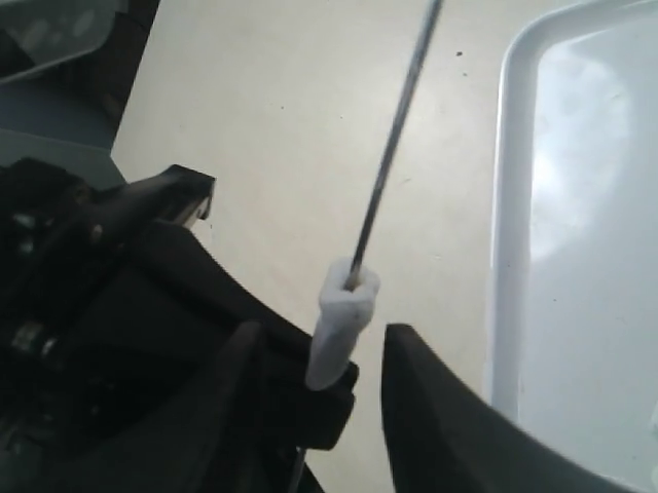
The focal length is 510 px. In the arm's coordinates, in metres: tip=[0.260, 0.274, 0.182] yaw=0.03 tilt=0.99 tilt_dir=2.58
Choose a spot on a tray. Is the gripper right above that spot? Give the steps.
Tray: pixel (572, 358)
Where the gripper would land: (640, 331)
Offset right in the picture ≈ -0.031 m
Offset up in the picture ≈ -0.016 m
Picture right, in the arm's axes = (cos(yaw), sin(yaw)) = (cos(0.03), sin(0.03)) = (1.000, 0.030)
Picture up, in the arm's axes = (-sin(yaw), cos(yaw)) = (-0.030, 1.000)
Move = offset right * picture right + offset up * picture up = -0.031 * (1.000, 0.030) + (-0.016) * (-0.030, 1.000) = (-0.031, -0.017) m
Goal = tip + move = (0.260, 0.274) + (-0.031, -0.017) = (0.229, 0.257) m
Distance to move = sqrt((-0.031)^2 + (-0.017)^2) = 0.035 m
Lined up (within 0.02 m)? 0.035 >= 0.02, so no
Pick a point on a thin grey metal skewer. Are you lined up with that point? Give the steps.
Thin grey metal skewer: pixel (387, 158)
Where the gripper would land: (640, 331)
Offset right in the picture ≈ -0.166 m
Offset up in the picture ≈ 0.116 m
Picture right, in the arm's axes = (cos(yaw), sin(yaw)) = (cos(0.03), sin(0.03)) = (1.000, 0.030)
Picture up, in the arm's axes = (-sin(yaw), cos(yaw)) = (-0.030, 1.000)
Move = offset right * picture right + offset up * picture up = -0.166 * (1.000, 0.030) + 0.116 * (-0.030, 1.000) = (-0.169, 0.111) m
Goal = tip + move = (0.260, 0.274) + (-0.169, 0.111) = (0.091, 0.385) m
Distance to move = sqrt((-0.169)^2 + 0.111^2) = 0.202 m
Lined up (within 0.02 m)? 0.202 >= 0.02, so no
